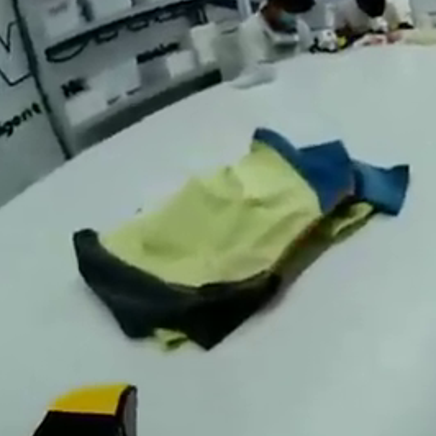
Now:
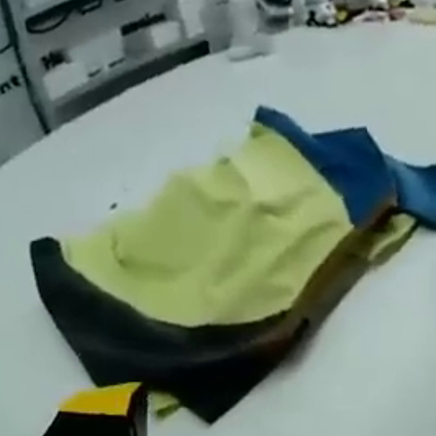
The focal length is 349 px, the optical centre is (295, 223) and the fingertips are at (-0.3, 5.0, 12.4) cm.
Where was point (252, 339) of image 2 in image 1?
[236, 287]
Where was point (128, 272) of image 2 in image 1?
[151, 253]
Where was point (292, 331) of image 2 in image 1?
[266, 280]
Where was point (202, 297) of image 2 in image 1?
[206, 266]
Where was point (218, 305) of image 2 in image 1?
[217, 270]
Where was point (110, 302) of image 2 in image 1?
[138, 272]
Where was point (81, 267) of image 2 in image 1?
[114, 251]
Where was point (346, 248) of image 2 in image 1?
[313, 228]
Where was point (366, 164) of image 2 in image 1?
[335, 168]
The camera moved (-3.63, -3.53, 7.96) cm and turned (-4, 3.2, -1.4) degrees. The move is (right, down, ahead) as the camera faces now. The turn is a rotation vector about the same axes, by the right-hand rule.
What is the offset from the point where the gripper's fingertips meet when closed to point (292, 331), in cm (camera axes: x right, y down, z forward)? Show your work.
Match in image 1: (266, 280)
Lens distortion: small
With the camera's turn undone = (266, 280) rotated by (4, -3.2, 1.4) degrees = (246, 255)
Parallax in y = 255 - 331 = -76 px
Pixels from centre = 255 - 223 = 32 px
Depth = (focal length * move down - pixels from centre * move ahead) / parallax = (349 * (-3.53) - 32 * 7.96) / (-76) = (-1231.97 - 254.72) / (-76) = -1486.69 / (-76) = 19.6 cm
Right of the camera ≈ -0.2 cm
Down from the camera ≈ 6.3 cm
Offset = (right, down, depth) - fingertips = (-0.2, 6.3, 19.6) - (-0.3, 5.0, 12.4) = (0.1, 1.3, 7.2) cm
Between the fingers? no
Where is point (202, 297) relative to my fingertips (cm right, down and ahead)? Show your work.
Match in image 1: (206, 266)
Lens distortion: small
With the camera's turn undone = (206, 266) rotated by (4, -3.2, 1.4) degrees = (185, 239)
Parallax in y = 239 - 297 = -58 px
Pixels from centre = 239 - 223 = 16 px
Depth = (focal length * move down - pixels from centre * move ahead) / parallax = (349 * (-3.53) - 16 * 7.96) / (-58) = (-1231.97 - 127.36) / (-58) = -1359.33 / (-58) = 23.4 cm
Right of the camera ≈ -6.5 cm
Down from the camera ≈ 5.2 cm
Offset = (right, down, depth) - fingertips = (-6.5, 5.2, 23.4) - (-0.3, 5.0, 12.4) = (-6.2, 0.2, 11.0) cm
Between the fingers? no
